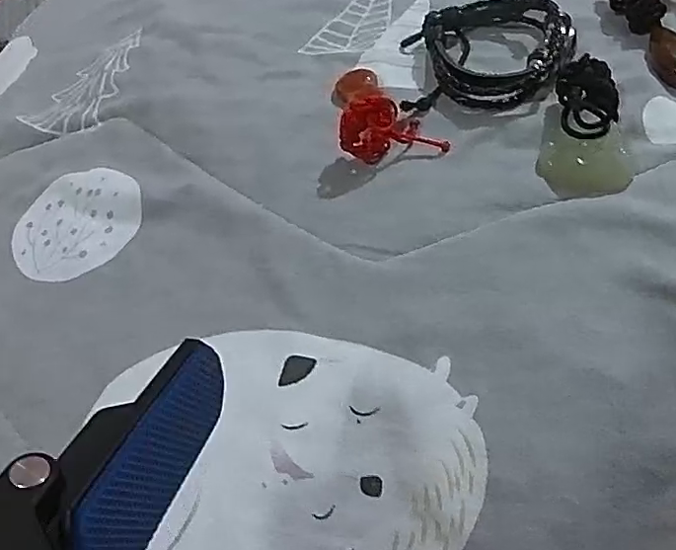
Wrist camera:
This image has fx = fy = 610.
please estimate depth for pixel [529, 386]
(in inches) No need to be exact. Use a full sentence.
Measured from the camera, pixel [529, 386] is 6 inches away.
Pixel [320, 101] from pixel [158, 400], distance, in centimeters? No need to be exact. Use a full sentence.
The 3D distance between pixel [320, 101] and pixel [158, 400] comes to 17 centimeters.
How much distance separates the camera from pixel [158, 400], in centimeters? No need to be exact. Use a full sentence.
The camera sees pixel [158, 400] at a depth of 10 centimeters.
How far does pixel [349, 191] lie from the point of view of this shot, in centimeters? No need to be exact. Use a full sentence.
In camera coordinates, pixel [349, 191] has a depth of 21 centimeters.
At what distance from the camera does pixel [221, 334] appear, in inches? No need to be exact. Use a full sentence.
Relative to the camera, pixel [221, 334] sits at a depth of 7 inches.
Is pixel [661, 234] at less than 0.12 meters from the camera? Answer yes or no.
no
